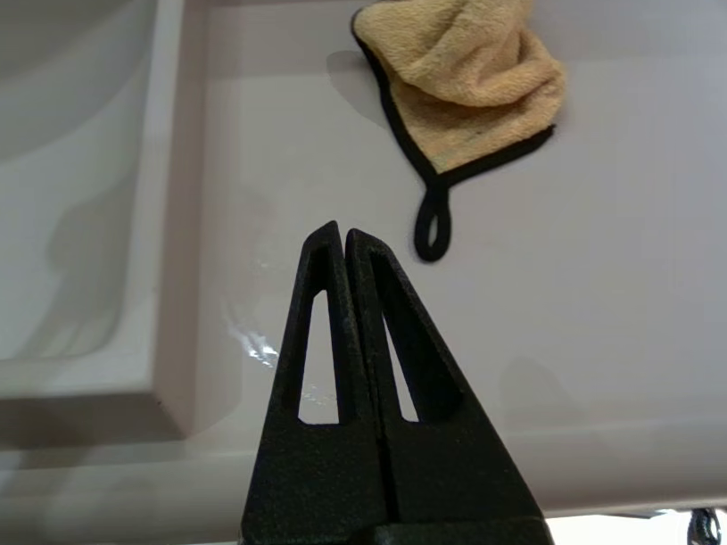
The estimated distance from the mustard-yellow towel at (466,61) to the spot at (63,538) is 299 mm.
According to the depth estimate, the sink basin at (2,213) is 334 mm from the camera.
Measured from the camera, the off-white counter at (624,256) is 312 mm away.
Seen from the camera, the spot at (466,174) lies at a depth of 331 mm.
